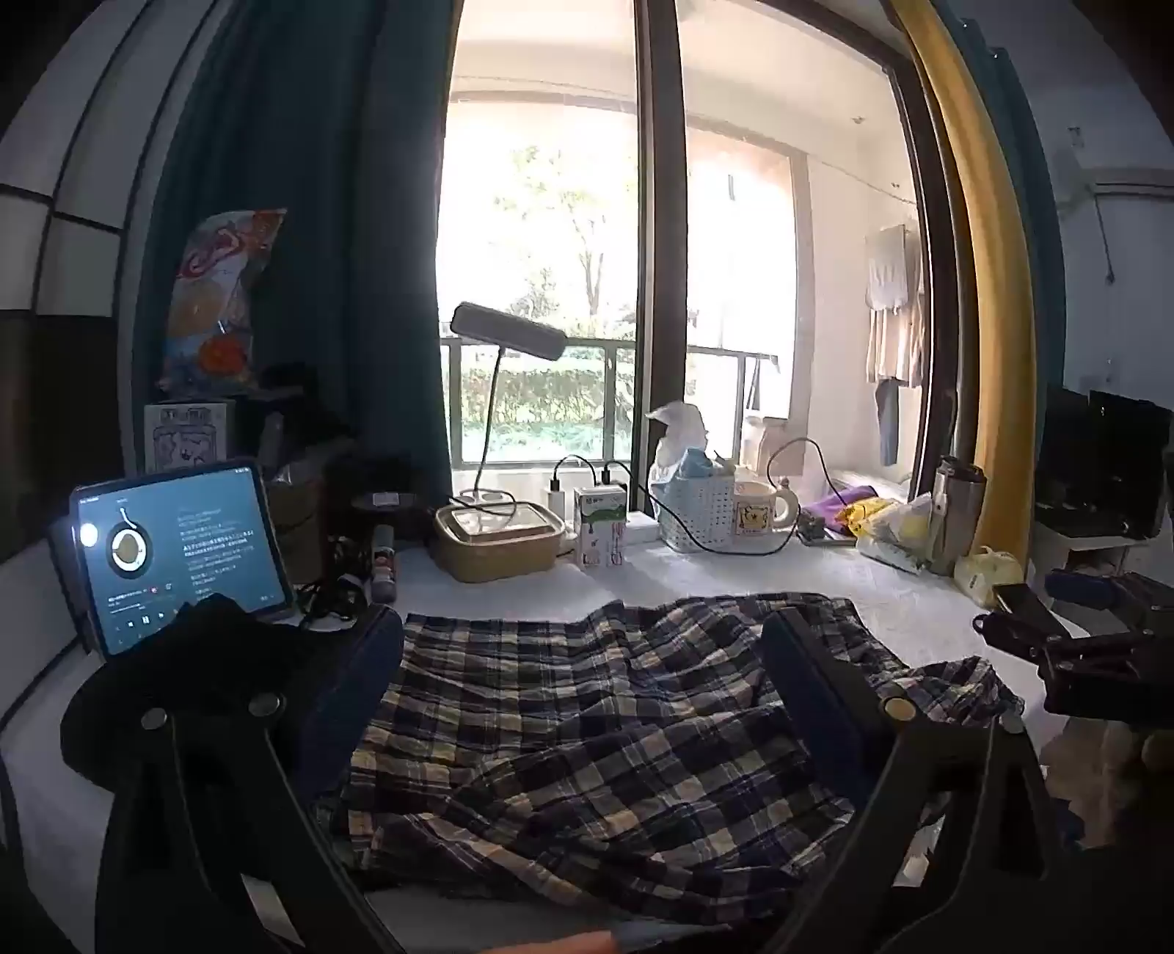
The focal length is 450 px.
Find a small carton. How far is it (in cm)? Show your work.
Location: (601, 508)
Endpoints: (601, 486), (601, 564)
Apparent size = 564 - 486 = 78 px
Actual size ≈ 10.6 cm
Distance = focal length × actual size / apparent size = 450 × 10.6 / 78 = 61.2 cm
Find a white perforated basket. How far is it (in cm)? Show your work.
Location: (703, 501)
Endpoints: (657, 518), (733, 511)
Apparent size = √((733 - 657)² + (518 - 511)²) = 76 px
Actual size ≈ 11.7 cm
Distance = focal length × actual size / apparent size = 450 × 11.7 / 76 = 69.3 cm
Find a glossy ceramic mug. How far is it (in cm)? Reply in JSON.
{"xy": [756, 501], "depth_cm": 67.2}
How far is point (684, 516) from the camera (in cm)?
64.7
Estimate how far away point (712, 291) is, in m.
2.241
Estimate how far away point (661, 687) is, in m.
0.348
